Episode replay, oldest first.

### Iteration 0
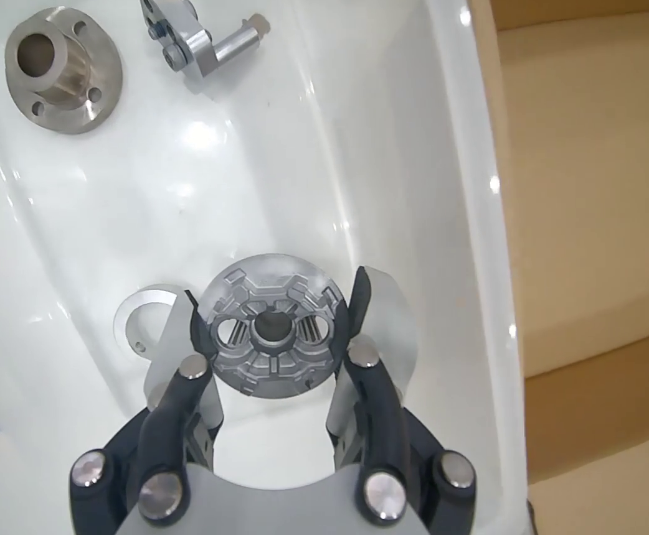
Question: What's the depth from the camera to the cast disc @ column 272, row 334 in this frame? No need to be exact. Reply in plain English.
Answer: Estimated at 11 cm.

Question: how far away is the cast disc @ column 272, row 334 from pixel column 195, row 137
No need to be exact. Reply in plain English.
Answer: That's roughly 11 cm.

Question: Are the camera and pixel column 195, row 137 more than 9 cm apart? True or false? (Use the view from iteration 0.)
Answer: true


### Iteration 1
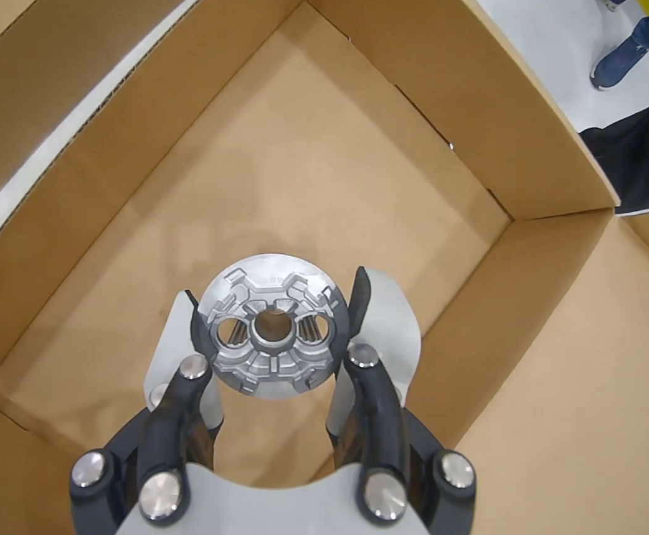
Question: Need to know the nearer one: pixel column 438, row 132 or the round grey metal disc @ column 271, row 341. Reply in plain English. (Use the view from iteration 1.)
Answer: The round grey metal disc @ column 271, row 341 is closer.


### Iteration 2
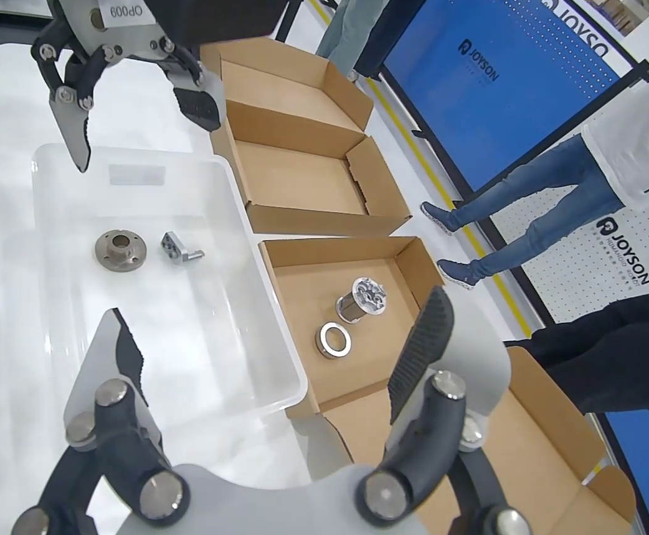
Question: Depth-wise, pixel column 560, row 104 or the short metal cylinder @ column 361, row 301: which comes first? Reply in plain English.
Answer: Closer: the short metal cylinder @ column 361, row 301


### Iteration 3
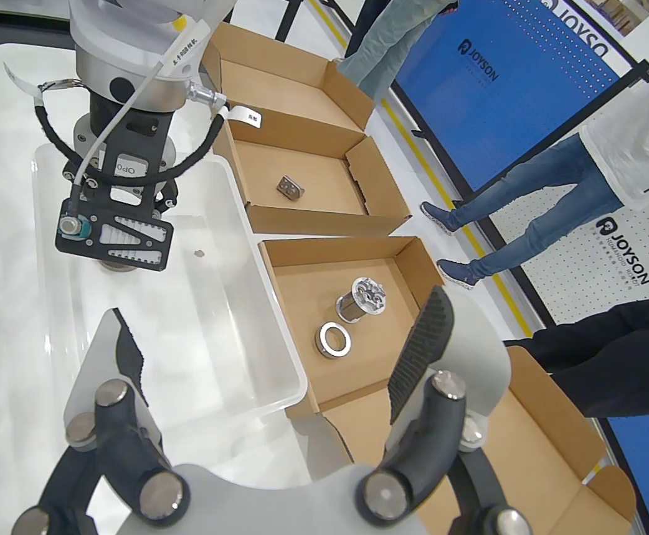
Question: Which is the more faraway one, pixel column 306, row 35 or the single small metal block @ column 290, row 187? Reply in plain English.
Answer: Pixel column 306, row 35, it's more distant.

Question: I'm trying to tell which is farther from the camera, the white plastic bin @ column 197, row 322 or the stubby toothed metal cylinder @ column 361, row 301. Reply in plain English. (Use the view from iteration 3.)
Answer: The farther one is the stubby toothed metal cylinder.

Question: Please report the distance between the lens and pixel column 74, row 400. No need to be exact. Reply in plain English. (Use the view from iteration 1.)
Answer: 16 cm from the camera.

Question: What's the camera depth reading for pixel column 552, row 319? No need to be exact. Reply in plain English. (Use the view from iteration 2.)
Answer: Depth: 179 cm.

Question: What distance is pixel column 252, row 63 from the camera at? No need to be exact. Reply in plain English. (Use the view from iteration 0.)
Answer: I'd say 15 cm.

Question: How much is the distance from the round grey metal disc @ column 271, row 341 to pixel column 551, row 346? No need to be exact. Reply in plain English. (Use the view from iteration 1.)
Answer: About 16 cm, straight-line.

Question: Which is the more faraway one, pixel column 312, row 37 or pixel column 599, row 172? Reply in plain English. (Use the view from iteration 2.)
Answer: Pixel column 312, row 37 sits farther back.

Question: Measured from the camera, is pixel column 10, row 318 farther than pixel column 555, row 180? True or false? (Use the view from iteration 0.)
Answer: false

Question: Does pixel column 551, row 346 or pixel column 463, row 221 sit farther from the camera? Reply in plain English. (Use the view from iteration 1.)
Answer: Pixel column 463, row 221 is further.

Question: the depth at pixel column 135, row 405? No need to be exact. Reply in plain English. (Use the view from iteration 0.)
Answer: Pixel column 135, row 405 sits about 17 cm away.

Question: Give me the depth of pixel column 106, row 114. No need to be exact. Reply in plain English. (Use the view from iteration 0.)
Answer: About 13 cm from the camera.

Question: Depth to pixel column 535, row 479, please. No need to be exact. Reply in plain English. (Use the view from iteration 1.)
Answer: It's about 17 cm away.

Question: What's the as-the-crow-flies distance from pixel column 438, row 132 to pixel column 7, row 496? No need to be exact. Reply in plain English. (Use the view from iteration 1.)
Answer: Best guess: 33 cm.

